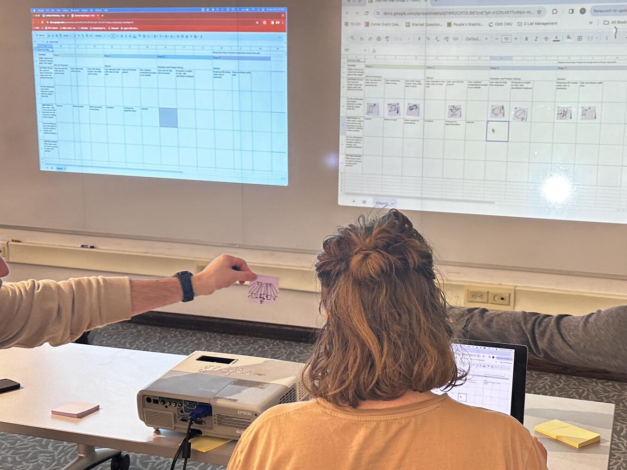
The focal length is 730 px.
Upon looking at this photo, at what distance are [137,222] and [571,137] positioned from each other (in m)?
2.46

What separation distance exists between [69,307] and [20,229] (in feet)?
9.66

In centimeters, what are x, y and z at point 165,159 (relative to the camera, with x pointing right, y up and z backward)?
(-81, 42, -420)

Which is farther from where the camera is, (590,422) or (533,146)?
(533,146)

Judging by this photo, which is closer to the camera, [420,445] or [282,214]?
[420,445]

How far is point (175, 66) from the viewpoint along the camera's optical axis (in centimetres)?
410

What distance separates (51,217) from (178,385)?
9.92 ft

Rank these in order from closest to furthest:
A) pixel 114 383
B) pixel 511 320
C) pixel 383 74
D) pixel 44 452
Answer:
1. pixel 511 320
2. pixel 114 383
3. pixel 44 452
4. pixel 383 74

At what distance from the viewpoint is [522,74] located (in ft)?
11.1

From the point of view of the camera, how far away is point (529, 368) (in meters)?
3.73

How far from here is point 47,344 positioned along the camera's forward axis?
8.52 ft

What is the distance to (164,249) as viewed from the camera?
4.32 m

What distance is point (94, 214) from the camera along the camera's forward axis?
4.43 meters

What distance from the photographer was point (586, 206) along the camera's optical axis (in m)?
3.36

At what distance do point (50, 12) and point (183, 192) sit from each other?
1242mm

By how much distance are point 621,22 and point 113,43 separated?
8.79 ft

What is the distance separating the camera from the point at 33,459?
2951 millimetres

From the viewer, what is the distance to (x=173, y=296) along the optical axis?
2.08m

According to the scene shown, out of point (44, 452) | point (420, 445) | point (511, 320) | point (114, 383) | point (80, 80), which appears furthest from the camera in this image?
point (80, 80)

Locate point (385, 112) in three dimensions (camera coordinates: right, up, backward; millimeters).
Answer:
(366, 619, -3672)

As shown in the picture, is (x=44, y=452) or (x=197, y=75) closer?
(x=44, y=452)

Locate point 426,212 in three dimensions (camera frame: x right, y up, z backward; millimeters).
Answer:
(581, 117, -3690)

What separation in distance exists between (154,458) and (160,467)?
0.24 feet
